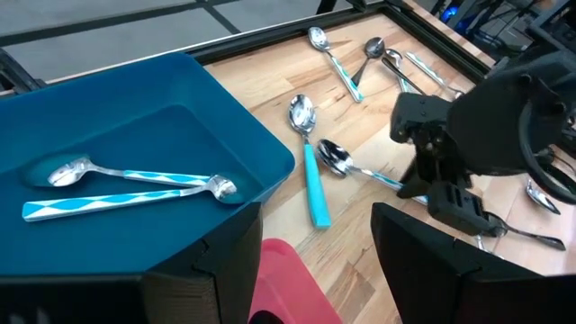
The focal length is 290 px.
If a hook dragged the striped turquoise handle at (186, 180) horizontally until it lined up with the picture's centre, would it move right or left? Right.
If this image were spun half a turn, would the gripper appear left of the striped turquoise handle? Yes.
